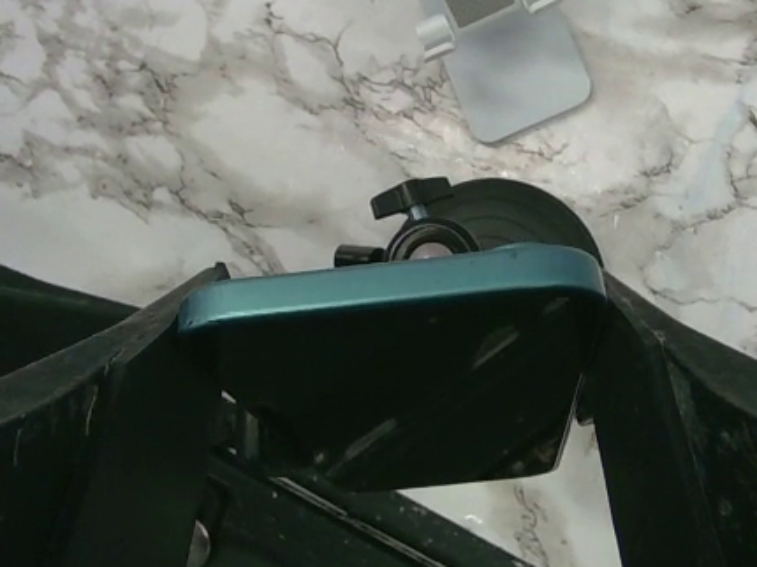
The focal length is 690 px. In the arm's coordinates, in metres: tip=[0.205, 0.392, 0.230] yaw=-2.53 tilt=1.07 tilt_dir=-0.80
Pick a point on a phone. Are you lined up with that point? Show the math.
Phone: pixel (419, 372)
Spot straight below the gripper: (406, 287)
Gap right in the picture ≈ 0.007 m
Gap up in the picture ≈ -0.017 m
Picture right, in the arm's axes = (cos(yaw), sin(yaw)) = (cos(-2.53), sin(-2.53)) = (-0.819, -0.574)
Picture up, in the arm's axes = (-sin(yaw), cos(yaw)) = (0.574, -0.819)
Move = gap right * picture right + gap up * picture up = 0.007 * (-0.819, -0.574) + (-0.017) * (0.574, -0.819) = (-0.015, 0.010) m
Target = tip + move = (0.205, 0.392) + (-0.015, 0.010) = (0.190, 0.402) m
Distance to move = sqrt((-0.015)^2 + 0.010^2) = 0.018 m
Lined up (within 0.02 m)? 0.018 < 0.02, so yes
